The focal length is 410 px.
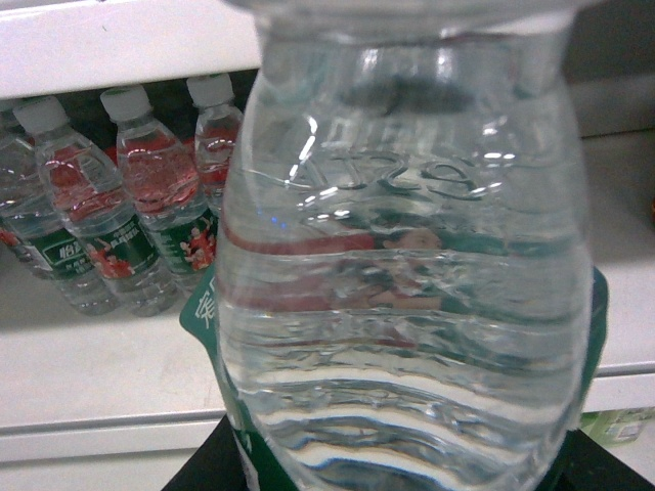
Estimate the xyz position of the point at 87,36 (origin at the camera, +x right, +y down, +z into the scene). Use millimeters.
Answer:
(-93, -82, 152)

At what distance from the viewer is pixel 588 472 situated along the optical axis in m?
0.060

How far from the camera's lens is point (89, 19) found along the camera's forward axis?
0.149 m

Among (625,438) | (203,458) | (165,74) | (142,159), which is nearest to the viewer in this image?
(203,458)

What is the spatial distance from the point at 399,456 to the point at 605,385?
0.323 meters

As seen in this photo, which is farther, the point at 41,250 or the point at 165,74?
the point at 41,250

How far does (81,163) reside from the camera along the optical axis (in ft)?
1.104

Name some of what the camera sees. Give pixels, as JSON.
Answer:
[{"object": "clear ribbed water bottle", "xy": [404, 296]}]

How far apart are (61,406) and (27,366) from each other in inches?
3.17

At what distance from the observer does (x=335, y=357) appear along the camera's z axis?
0.085m

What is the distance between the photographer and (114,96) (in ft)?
0.973

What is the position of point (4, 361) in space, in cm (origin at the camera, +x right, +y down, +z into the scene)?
(-34.1, 11.1, 41.8)

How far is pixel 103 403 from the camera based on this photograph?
36.4 cm

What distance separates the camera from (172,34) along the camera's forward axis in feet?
0.497

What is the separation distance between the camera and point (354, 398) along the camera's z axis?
81 mm

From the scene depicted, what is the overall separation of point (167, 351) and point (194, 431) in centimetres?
9.0

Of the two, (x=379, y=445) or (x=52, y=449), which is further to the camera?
(x=52, y=449)
